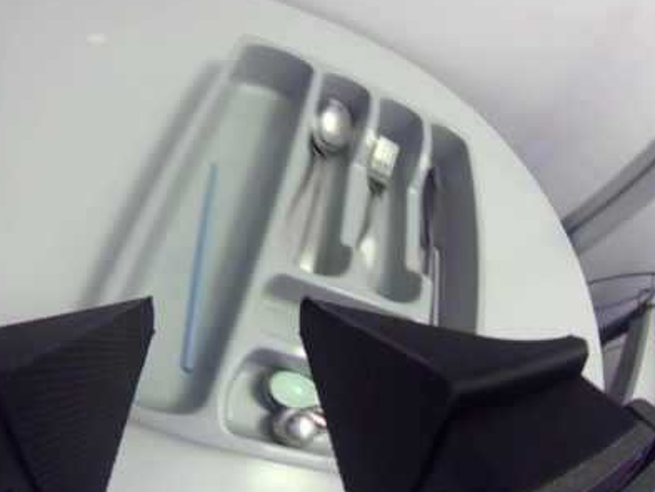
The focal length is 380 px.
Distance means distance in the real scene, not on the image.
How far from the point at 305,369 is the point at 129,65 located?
348 mm

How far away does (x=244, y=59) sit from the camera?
341 mm

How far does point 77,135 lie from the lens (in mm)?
270

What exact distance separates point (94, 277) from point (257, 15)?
1.446 feet

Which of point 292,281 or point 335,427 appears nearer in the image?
point 335,427

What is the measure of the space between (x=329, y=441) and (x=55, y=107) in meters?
0.37

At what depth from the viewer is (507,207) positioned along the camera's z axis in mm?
495

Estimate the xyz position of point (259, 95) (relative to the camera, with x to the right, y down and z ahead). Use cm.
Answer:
(-6.9, -16.2, 38.1)

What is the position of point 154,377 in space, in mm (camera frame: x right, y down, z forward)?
(-107, 89, 218)

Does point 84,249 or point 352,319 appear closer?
point 352,319

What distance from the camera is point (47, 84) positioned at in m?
0.28

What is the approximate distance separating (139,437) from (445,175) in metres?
0.40

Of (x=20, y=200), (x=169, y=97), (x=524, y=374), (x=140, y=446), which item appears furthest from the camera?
(x=169, y=97)

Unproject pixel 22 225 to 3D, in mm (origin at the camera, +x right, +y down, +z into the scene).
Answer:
(-225, -10, 216)

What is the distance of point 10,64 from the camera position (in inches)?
10.46

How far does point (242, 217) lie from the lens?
0.30m

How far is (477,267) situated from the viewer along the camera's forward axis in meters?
0.33

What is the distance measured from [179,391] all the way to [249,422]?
0.05 meters

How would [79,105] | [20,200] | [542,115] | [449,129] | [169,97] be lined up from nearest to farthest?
[20,200], [79,105], [169,97], [449,129], [542,115]

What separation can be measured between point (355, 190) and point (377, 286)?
0.09 metres

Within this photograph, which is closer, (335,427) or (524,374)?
(524,374)

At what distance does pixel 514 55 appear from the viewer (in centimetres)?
56.1

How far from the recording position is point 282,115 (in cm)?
38.0
